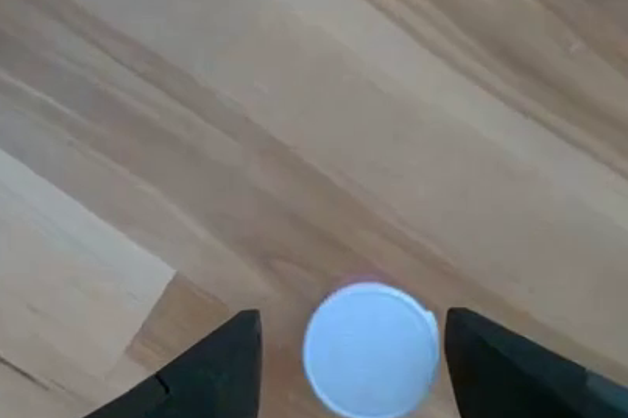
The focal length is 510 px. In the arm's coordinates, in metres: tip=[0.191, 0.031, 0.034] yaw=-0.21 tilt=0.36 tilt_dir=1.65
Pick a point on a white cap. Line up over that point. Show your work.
White cap: pixel (371, 340)
Going straight down, the gripper lands at: (362, 327)
Offset right in the image: about 0.001 m
Offset up in the image: about -0.001 m
Image right, in the arm's axes = (cos(yaw), sin(yaw)) = (cos(-0.21), sin(-0.21)) = (0.978, -0.208)
Image up, in the arm's axes = (-sin(yaw), cos(yaw)) = (0.208, 0.978)
Move = offset right * image right + offset up * image up = 0.001 * (0.978, -0.208) + (-0.001) * (0.208, 0.978) = (0.001, -0.001) m
New position = tip + move = (0.191, 0.031) + (0.001, -0.001) = (0.192, 0.030) m
Length of the move = sqrt(0.001^2 + (-0.001)^2) = 0.001 m
Lined up before moving (within 0.02 m)? 0.001 < 0.02, so yes
